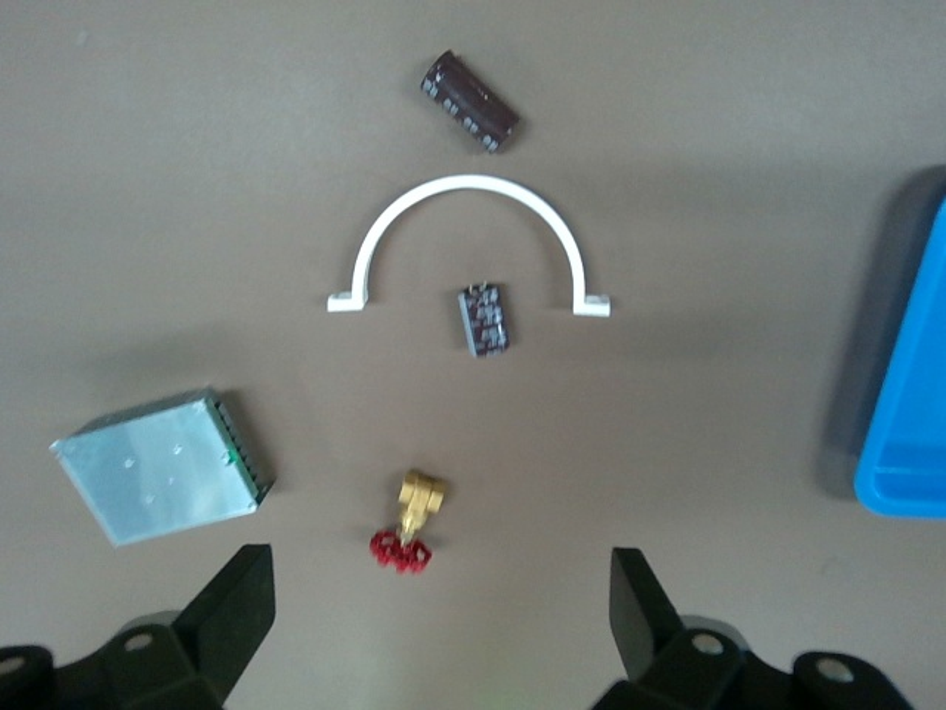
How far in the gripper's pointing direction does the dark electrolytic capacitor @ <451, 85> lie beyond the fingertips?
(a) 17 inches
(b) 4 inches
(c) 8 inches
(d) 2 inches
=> c
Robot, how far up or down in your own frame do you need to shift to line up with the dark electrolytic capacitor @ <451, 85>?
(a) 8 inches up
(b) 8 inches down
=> a
